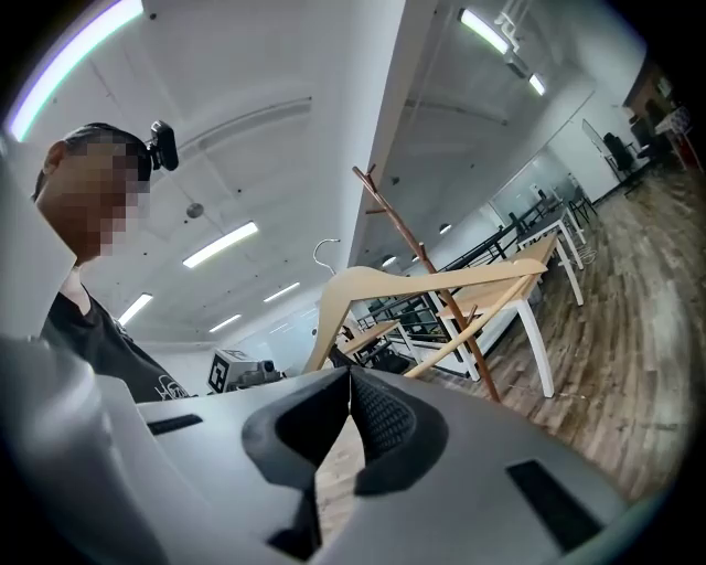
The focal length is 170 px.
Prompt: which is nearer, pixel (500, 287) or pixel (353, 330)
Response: Pixel (500, 287)

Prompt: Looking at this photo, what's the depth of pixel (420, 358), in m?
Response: 2.13 m

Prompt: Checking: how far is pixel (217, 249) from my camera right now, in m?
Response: 1.88 m

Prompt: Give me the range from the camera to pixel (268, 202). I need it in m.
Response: 2.54 m

